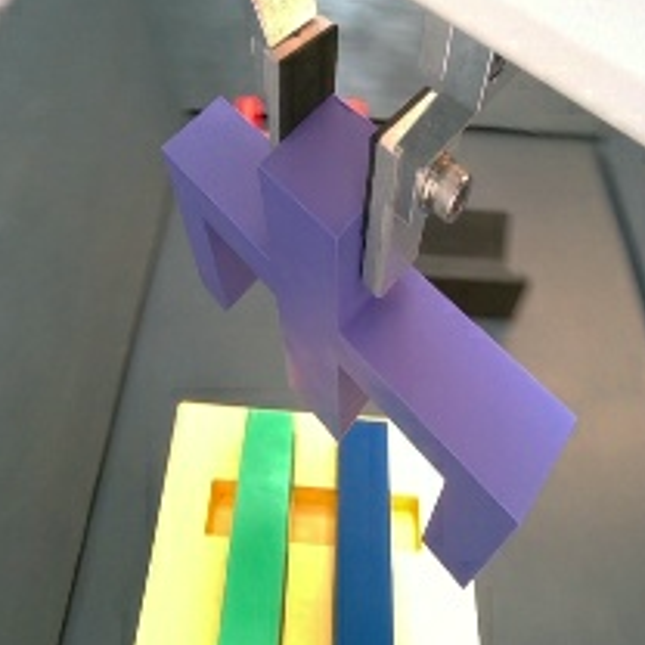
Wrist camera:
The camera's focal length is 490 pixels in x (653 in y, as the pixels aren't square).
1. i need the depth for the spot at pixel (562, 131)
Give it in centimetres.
Depth: 63.3 cm.
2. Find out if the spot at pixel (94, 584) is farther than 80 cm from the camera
No
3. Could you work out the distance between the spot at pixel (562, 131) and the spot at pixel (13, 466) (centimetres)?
Just about 66.9 cm.
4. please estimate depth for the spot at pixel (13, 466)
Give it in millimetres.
366 mm or so.
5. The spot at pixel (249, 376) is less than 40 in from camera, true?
Yes
